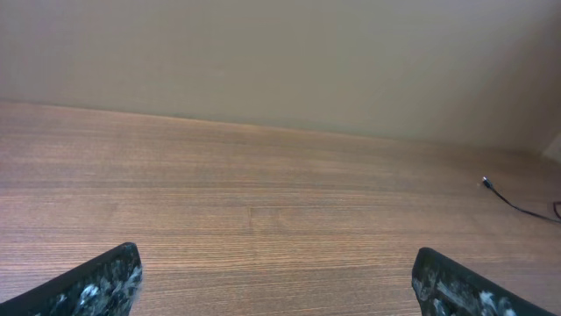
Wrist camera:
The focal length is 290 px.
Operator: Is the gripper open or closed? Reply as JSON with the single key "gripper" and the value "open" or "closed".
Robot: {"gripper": "open"}
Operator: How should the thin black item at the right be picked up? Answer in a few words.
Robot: Pinch it gently, without yanking.
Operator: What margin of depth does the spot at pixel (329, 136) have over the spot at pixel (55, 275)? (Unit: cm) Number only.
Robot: 40.8
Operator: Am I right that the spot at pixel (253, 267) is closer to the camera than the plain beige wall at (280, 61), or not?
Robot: yes
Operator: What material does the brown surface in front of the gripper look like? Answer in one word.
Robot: Wood
